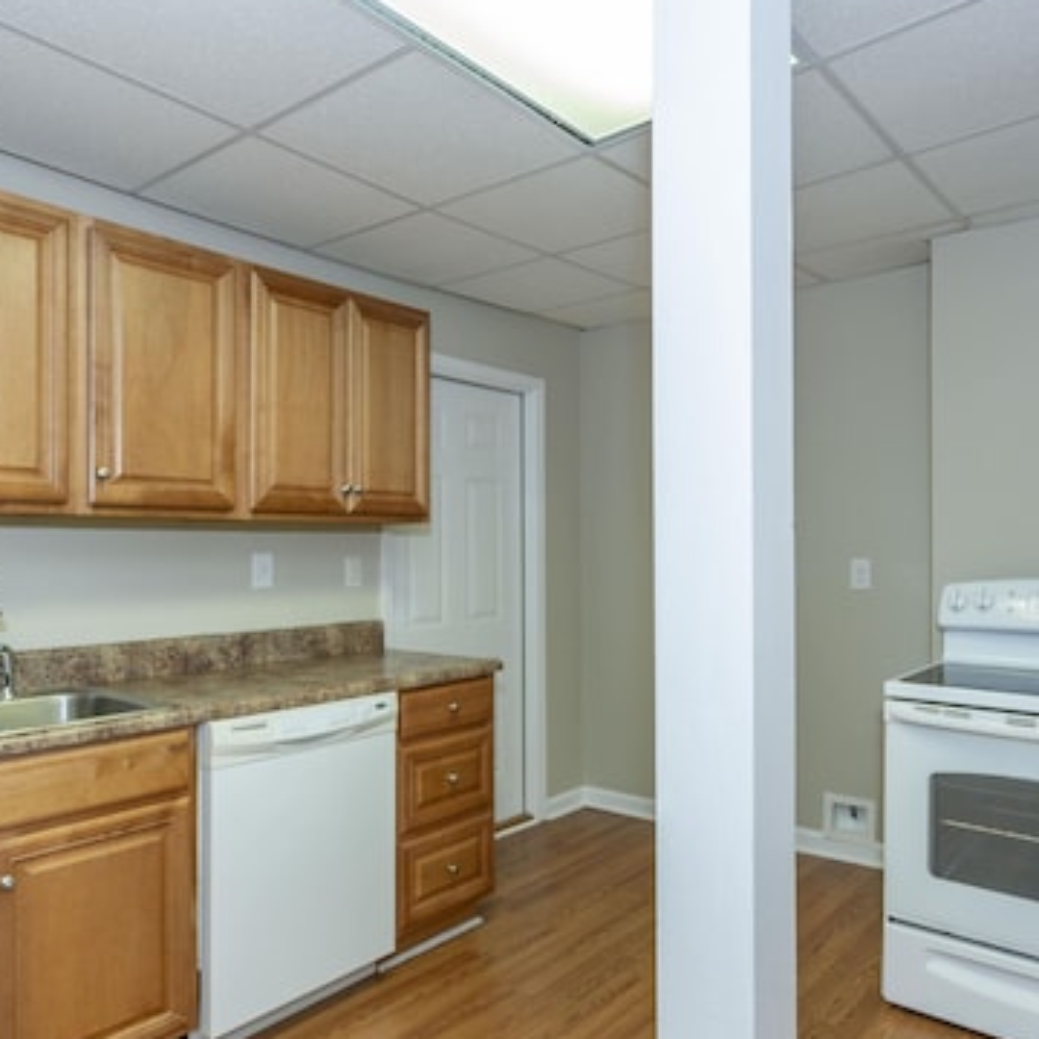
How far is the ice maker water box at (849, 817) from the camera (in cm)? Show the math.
Edges: (822, 817), (877, 817)
Physical size ≈ 21.8 cm
Size in the image = 877 − 822 = 55 px
Focal length ≈ 870 px
Distance = focal length × physical size / size in the image = 870 × 21.8 / 55 = 344.8 cm
